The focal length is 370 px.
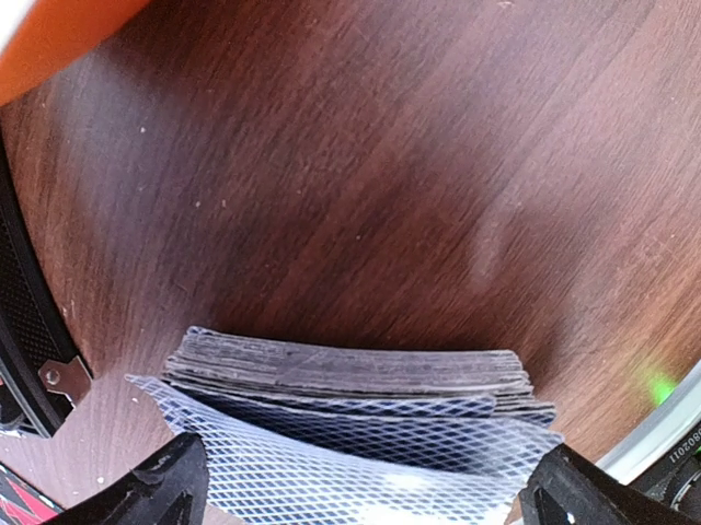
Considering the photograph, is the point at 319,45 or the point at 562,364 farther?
the point at 562,364

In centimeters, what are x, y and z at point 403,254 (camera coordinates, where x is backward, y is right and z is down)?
(-8.7, 1.1, -0.1)

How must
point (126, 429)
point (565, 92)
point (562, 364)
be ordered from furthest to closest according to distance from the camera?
point (126, 429)
point (562, 364)
point (565, 92)

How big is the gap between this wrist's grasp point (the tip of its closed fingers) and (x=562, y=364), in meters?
0.064

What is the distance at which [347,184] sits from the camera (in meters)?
0.082

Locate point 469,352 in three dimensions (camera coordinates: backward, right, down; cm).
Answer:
(-9.2, 3.0, 2.4)

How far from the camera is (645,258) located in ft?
0.267

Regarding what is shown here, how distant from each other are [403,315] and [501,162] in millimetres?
44

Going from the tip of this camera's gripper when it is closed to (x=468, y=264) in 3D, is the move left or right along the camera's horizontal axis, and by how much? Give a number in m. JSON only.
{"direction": "right", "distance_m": 0.025}

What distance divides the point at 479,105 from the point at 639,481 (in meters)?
0.175

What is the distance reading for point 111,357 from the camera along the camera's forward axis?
11.0 centimetres

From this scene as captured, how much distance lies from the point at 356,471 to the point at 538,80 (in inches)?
4.06

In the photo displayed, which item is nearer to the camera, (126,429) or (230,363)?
(230,363)

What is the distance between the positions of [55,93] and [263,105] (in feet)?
0.227

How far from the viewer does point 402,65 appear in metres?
0.071

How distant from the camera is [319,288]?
0.302 feet

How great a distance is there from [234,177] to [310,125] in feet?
0.072

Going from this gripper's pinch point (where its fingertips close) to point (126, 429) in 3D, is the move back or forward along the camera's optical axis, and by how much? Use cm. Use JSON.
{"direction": "forward", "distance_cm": 3.3}

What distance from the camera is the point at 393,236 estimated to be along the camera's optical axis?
0.086 m

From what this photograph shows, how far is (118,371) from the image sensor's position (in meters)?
0.112

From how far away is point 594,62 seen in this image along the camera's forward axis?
0.066 m

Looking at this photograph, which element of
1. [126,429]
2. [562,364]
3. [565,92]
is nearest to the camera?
[565,92]

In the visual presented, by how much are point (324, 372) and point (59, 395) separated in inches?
3.91

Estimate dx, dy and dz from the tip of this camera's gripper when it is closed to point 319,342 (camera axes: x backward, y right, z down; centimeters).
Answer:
(-0.6, -1.2, -3.2)

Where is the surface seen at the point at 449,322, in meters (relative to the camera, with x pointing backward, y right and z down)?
(-0.093, 0.024, 0.016)

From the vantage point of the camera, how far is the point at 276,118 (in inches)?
3.06

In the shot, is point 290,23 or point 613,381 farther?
point 613,381
